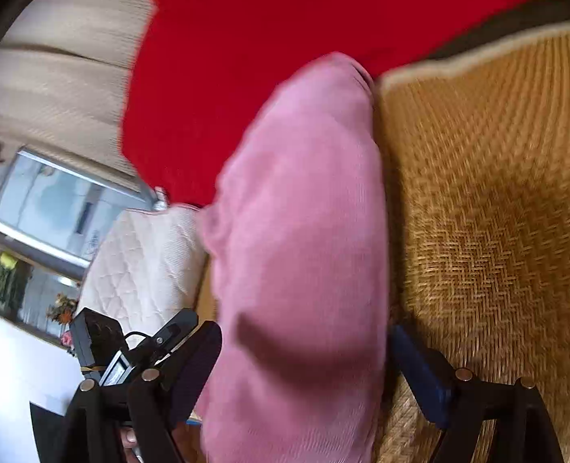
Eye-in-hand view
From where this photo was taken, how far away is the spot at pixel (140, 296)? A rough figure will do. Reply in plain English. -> Looks like 63 centimeters.
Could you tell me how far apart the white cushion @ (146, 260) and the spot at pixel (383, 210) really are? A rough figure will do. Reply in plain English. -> roughly 74 centimeters
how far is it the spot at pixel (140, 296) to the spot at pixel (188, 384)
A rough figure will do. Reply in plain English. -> Somewhere around 69 centimeters.
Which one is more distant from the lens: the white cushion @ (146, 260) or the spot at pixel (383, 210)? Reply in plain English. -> Probably the white cushion @ (146, 260).
